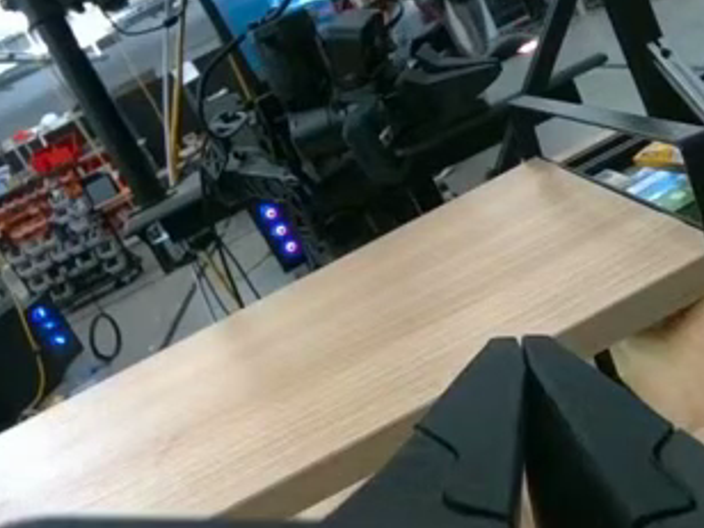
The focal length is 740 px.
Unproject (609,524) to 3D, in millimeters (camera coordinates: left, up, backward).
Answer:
(-23, -23, -65)

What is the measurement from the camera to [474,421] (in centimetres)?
7.6

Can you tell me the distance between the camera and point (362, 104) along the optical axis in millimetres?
624

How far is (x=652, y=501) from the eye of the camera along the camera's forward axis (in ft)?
0.19

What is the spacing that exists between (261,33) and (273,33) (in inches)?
0.62

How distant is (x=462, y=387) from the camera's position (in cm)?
8.6

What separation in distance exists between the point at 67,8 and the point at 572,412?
3.920 feet

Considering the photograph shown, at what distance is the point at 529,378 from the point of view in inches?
3.51

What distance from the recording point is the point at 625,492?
0.06 meters

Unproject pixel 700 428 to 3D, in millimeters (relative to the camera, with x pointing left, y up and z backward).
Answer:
(-176, -83, -355)

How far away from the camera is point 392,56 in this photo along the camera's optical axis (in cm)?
61.7

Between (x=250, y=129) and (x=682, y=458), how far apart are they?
82.6 cm

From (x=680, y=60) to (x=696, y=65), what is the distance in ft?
0.23

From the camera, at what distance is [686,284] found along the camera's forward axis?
213 mm

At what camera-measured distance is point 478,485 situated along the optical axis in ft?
0.20

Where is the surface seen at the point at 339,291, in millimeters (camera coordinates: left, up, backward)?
(4, -12, -343)
